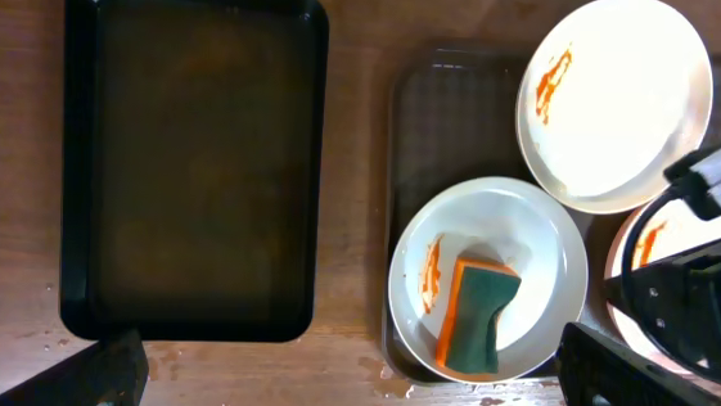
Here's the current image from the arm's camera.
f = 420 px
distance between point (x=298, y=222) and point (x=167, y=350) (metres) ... 0.156
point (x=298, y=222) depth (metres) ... 0.363
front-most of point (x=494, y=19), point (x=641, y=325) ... point (x=641, y=325)
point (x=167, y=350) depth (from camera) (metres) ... 0.353
